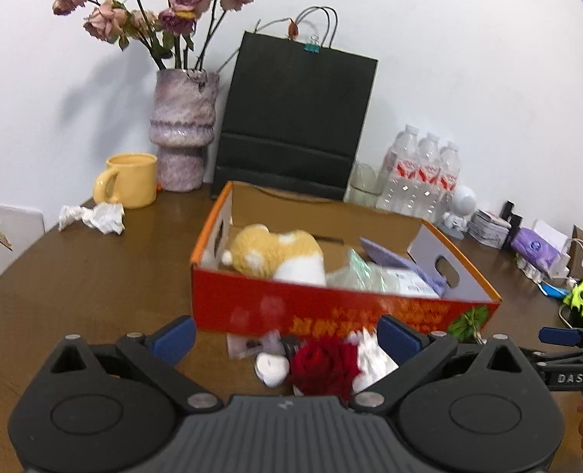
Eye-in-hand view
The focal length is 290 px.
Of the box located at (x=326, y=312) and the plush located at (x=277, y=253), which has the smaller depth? box
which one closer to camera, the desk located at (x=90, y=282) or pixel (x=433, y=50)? desk located at (x=90, y=282)
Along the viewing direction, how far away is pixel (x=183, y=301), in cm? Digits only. 27.1
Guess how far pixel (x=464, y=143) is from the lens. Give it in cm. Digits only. 62.1
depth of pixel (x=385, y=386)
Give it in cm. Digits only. 6.4
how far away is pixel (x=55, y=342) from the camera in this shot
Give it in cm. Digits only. 17.3
